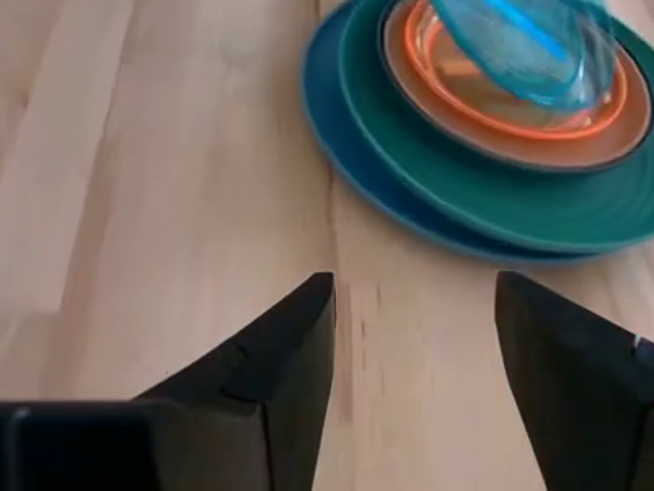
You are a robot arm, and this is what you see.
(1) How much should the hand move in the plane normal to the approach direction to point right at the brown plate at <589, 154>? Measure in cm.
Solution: right by 12.1 cm, down by 3.1 cm
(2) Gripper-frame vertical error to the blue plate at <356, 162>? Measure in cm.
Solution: down by 3.2 cm
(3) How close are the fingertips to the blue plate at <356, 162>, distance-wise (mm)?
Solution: 203 mm
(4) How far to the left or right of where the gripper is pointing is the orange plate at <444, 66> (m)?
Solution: right by 0.035 m
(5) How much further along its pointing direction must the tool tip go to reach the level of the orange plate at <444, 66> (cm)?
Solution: 25.5 cm
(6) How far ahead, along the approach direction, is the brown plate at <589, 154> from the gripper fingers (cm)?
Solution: 21.3 cm
